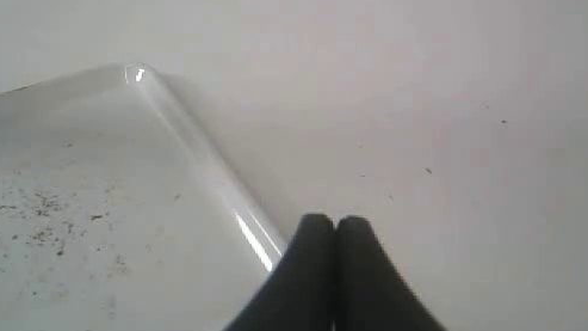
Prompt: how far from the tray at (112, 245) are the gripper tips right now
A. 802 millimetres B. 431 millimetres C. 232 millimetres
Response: C. 232 millimetres

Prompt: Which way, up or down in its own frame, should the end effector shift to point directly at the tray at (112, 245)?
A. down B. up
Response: A. down

